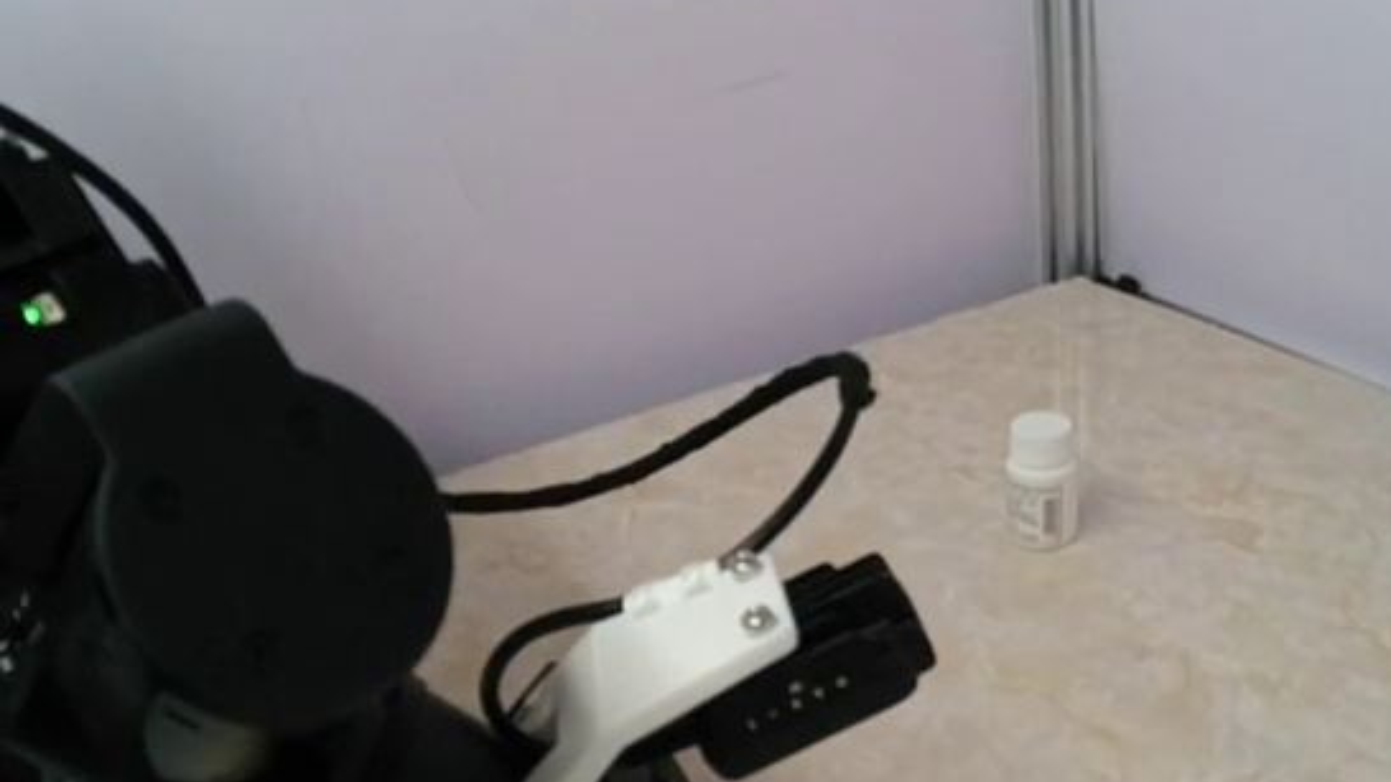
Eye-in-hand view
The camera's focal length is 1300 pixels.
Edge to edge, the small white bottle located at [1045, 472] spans 3.3 cm.
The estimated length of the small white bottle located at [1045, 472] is 6.4 cm.
